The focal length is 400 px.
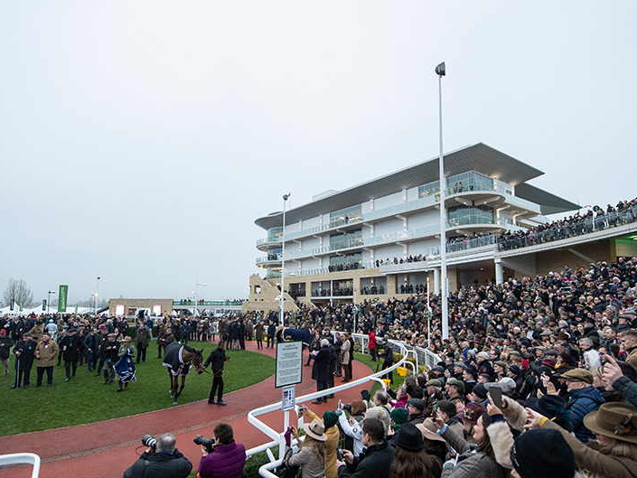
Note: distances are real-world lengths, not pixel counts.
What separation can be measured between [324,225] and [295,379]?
5004cm

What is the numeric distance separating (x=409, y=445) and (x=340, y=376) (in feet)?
38.9

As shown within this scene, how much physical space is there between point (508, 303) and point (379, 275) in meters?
25.0

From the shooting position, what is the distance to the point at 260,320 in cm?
2639

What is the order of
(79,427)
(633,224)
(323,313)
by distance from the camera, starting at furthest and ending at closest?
(323,313)
(633,224)
(79,427)

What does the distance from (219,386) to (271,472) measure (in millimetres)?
6980

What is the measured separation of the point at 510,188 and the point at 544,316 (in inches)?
1218

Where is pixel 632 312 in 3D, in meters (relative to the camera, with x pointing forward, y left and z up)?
(9.03, -7.19, -1.68)

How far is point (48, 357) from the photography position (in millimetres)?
12805

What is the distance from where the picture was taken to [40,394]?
12.0 metres

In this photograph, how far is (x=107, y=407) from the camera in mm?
10871

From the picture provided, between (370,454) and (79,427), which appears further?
(79,427)

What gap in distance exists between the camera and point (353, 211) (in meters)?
52.1

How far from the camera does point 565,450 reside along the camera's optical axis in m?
2.01

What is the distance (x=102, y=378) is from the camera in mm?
14630

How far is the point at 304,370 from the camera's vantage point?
52.6 feet

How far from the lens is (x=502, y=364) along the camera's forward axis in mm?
6636

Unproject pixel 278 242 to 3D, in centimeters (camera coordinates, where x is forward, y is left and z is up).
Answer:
(6535, 634, -61)

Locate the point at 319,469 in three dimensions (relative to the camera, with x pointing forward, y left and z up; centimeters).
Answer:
(429, -2, -243)

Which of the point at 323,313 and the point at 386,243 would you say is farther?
the point at 386,243

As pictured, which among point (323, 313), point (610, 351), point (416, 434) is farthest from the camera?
point (323, 313)

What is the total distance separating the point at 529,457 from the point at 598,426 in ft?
3.07

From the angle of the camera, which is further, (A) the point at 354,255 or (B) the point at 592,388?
(A) the point at 354,255
